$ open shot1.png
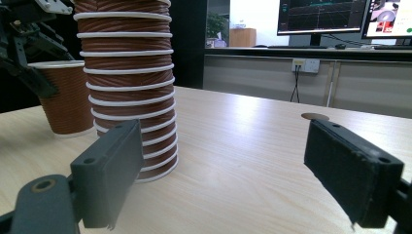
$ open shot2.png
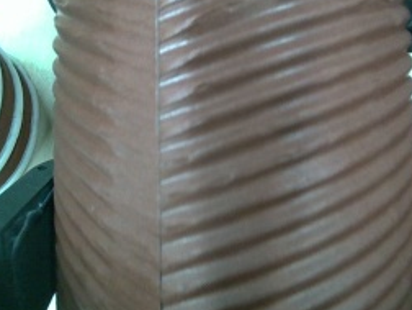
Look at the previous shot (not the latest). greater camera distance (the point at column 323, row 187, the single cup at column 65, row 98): The single cup at column 65, row 98.
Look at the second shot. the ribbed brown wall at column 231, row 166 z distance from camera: 5.1cm.
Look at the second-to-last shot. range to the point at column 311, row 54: 138.5cm.
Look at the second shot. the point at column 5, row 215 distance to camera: 6.7cm.
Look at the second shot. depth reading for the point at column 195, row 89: 5.0cm.
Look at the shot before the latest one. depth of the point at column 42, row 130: 35.6cm.
